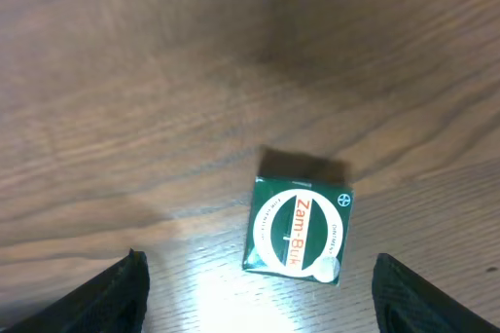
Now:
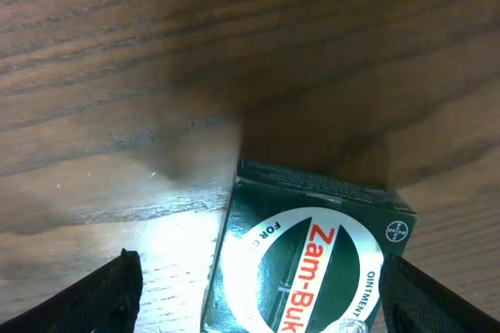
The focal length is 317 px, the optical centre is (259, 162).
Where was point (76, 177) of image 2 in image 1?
[169, 191]
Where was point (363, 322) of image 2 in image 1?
[335, 258]
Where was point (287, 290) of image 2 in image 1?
[288, 238]
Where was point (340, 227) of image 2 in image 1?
[313, 199]
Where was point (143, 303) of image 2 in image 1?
[206, 269]
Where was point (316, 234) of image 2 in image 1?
[300, 204]
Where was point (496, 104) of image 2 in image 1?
[398, 130]
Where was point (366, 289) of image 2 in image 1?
[333, 236]
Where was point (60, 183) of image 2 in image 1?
[161, 195]
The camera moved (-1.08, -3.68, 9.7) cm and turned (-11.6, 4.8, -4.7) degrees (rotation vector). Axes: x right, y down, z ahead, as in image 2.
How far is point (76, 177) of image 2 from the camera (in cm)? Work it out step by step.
Match in image 1: (169, 191)
Lens distortion: small
Corrected for the turn = (169, 191) rotated by (11.6, -4.8, 4.7) degrees = (140, 118)
Parallax in x = 140 - 76 = 64 px
Pixels from centre = 140 - 259 = -119 px
Depth = (focal length × move right - pixels from centre × move ahead) / parallax = (317 × (-1.08) - (-119) × 9.7) / 64 = (-342.36 - (-1154.3)) / 64 = 811.94 / 64 = 12.7 cm
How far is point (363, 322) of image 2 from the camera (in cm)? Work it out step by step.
Match in image 1: (335, 258)
Lens distortion: small
Corrected for the turn = (335, 258) rotated by (11.6, -4.8, 4.7) degrees = (300, 195)
Parallax in y = 195 - 322 = -127 px
Pixels from centre = 195 - 162 = 33 px
Depth = (focal length × move down - pixels from centre × move ahead) / parallax = (317 × (-3.68) - 33 × 9.7) / (-127) = (-1166.56 - 320.1) / (-127) = -1486.66 / (-127) = 11.7 cm
